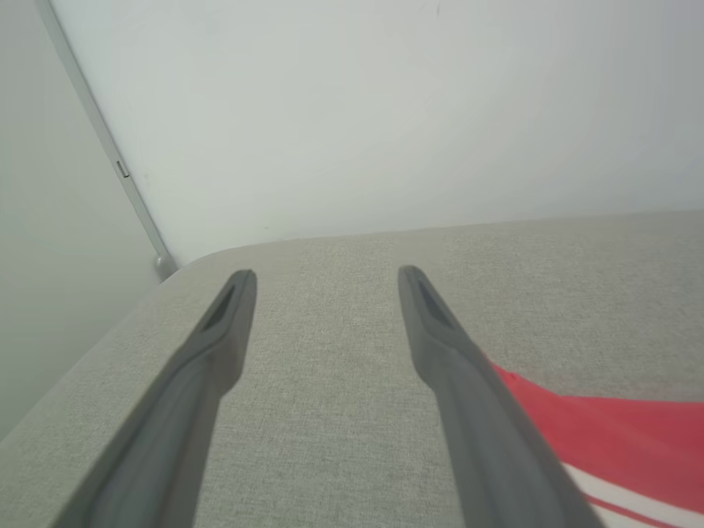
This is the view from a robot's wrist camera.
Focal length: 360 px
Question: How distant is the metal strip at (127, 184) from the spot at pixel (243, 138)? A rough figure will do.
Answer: approx. 302 millimeters

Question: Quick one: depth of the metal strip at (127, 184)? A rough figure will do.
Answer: approx. 758 millimeters

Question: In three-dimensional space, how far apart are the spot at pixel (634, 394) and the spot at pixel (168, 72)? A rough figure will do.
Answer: approx. 783 millimeters

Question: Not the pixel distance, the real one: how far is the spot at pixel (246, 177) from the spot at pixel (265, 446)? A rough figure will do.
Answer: approx. 584 millimeters

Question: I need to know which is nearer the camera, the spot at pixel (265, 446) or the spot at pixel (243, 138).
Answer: the spot at pixel (265, 446)

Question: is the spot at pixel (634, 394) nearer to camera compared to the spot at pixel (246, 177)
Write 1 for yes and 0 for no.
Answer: 1

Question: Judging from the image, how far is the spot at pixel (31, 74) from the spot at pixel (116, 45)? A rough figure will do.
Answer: approx. 150 millimeters

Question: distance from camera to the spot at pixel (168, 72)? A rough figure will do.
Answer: approx. 632 millimeters

